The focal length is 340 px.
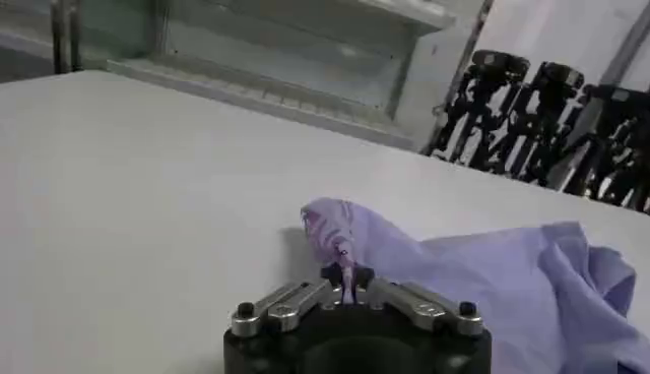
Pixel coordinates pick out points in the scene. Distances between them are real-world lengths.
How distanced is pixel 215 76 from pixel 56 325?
1.055m

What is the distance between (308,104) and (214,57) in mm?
434

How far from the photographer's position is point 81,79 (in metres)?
0.503

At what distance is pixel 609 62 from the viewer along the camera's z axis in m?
1.610

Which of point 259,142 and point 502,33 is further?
point 502,33

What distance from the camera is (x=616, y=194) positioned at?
129.8 centimetres

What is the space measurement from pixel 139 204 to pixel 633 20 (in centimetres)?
216.1

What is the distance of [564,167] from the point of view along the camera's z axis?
1.497m

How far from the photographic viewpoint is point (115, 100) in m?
0.462

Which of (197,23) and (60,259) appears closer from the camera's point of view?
(60,259)

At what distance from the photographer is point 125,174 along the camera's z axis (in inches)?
11.74

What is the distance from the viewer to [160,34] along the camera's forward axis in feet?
3.918

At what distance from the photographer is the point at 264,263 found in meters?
0.244

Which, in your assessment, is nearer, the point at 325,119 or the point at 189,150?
the point at 189,150

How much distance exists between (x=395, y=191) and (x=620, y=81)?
1.851 metres

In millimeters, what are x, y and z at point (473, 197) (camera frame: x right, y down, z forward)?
(226, 10, 511)

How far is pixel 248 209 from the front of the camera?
30.3cm

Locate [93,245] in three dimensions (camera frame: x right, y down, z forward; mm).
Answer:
(-148, 35, 213)

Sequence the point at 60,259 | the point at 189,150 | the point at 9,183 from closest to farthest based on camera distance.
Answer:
the point at 60,259, the point at 9,183, the point at 189,150

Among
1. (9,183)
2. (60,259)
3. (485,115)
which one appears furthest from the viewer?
(485,115)

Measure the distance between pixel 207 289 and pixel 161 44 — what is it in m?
1.280

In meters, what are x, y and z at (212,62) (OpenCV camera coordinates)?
(-0.425, -0.483, 1.254)

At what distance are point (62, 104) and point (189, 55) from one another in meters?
0.952
